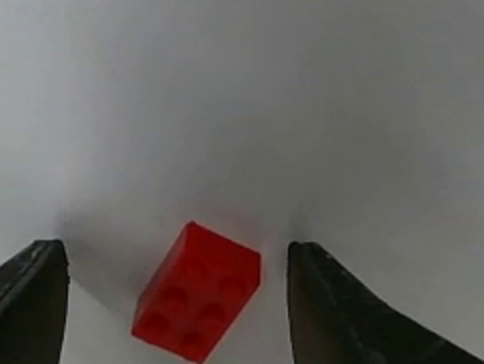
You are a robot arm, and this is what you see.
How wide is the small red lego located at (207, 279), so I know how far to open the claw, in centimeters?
1.7
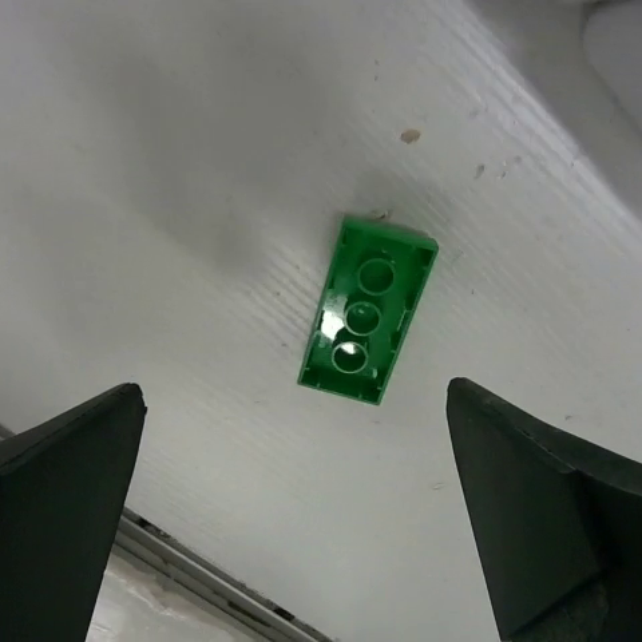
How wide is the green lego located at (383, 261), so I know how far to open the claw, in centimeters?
3.2
